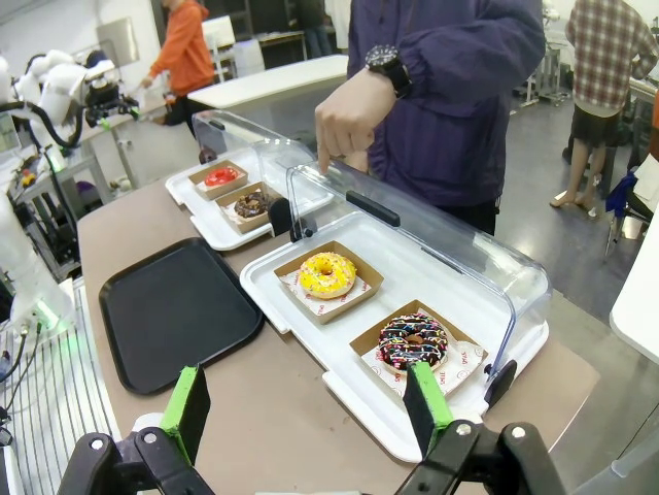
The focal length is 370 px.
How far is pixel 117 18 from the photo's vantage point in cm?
350.3

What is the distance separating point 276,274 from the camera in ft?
2.060

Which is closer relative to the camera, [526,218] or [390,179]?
[390,179]

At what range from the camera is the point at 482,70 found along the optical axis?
0.426 meters

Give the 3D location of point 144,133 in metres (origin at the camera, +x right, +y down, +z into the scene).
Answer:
(-2.033, -1.333, 3.591)

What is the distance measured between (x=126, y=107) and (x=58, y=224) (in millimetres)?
2016

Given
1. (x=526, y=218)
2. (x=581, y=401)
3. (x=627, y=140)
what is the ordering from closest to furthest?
(x=581, y=401)
(x=526, y=218)
(x=627, y=140)

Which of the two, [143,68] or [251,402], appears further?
[143,68]

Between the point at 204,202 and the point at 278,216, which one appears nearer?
the point at 278,216

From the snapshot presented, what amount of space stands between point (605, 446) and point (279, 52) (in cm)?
484.3

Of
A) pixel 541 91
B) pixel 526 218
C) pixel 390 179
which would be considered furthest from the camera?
pixel 541 91

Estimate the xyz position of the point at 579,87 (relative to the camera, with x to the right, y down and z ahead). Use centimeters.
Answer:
(138.0, -92.9, 158.4)

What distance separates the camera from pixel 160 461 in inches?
3.00

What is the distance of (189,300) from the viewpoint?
64.0cm

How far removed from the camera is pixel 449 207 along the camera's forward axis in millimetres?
808

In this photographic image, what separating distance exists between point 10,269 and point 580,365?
1157 millimetres

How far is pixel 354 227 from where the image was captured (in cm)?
75.6

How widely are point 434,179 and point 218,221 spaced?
1.617 feet

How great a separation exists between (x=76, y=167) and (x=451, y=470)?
243.7 cm

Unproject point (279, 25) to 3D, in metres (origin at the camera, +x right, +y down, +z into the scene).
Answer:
(-0.643, -2.928, 4.099)

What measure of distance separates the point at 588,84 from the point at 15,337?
2.634 meters

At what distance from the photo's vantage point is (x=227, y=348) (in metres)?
0.536

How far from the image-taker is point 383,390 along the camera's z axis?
0.462 meters
